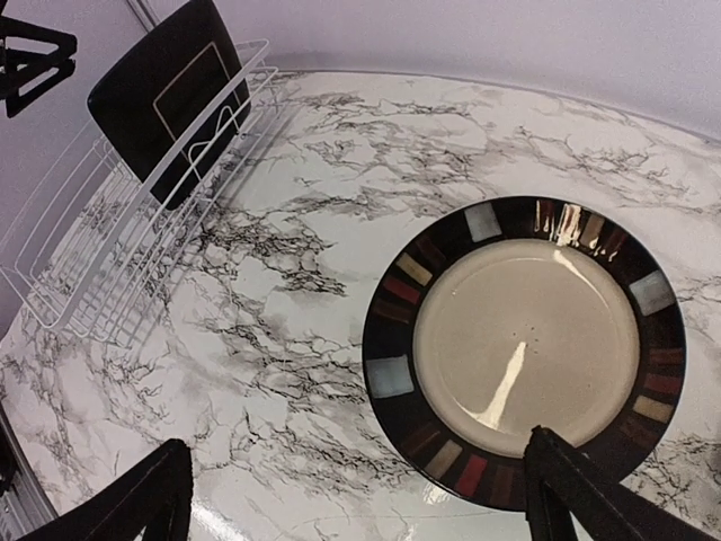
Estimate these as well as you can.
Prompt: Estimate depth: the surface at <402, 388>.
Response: Estimated at 240 millimeters.

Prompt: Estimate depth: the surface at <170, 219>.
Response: Estimated at 470 millimeters.

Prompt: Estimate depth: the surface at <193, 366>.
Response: Estimated at 346 millimeters.

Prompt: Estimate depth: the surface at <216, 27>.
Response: Estimated at 352 millimeters.

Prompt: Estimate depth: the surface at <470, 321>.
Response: Estimated at 259 millimeters.

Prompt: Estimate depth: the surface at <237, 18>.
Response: Estimated at 548 millimeters.

